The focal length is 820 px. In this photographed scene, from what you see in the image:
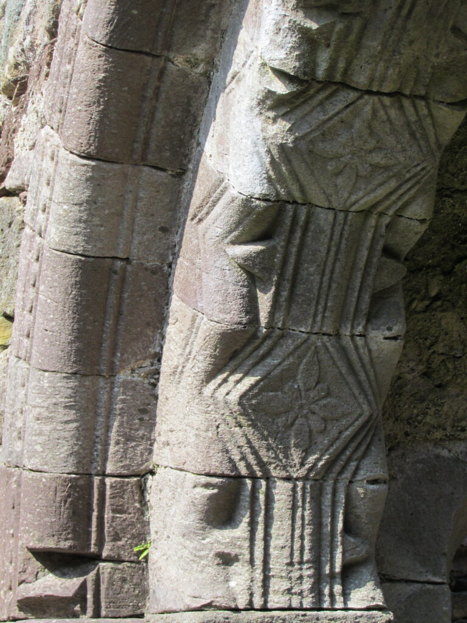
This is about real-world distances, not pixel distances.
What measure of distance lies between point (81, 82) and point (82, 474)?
1260 millimetres

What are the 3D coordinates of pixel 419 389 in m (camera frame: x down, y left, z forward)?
(0.30, -0.70, 3.12)

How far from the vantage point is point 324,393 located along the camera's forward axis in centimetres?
253

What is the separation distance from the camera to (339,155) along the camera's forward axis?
7.50 feet

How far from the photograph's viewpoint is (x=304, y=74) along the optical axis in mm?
2178

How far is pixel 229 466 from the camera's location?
251cm

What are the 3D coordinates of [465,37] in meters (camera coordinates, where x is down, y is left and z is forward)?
(-0.73, -0.61, 2.18)

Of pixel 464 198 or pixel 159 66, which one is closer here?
pixel 159 66

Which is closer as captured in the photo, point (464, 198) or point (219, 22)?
point (219, 22)

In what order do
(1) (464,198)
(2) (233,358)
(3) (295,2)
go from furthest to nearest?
(1) (464,198)
(2) (233,358)
(3) (295,2)

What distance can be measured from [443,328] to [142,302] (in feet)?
3.79

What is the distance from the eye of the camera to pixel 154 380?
2.78 meters

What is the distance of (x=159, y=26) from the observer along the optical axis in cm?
249

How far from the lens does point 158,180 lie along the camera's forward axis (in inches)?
105

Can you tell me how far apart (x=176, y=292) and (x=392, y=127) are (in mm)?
860

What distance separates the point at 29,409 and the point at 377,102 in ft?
4.87

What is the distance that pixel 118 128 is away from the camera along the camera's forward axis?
256 centimetres

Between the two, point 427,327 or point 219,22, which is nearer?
point 219,22

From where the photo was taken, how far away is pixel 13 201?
10.9ft

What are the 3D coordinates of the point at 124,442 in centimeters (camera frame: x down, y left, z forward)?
(44, 36, 276)

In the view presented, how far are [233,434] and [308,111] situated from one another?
3.20 ft

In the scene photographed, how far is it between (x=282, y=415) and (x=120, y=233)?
2.57 ft

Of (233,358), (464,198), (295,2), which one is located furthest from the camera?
(464,198)
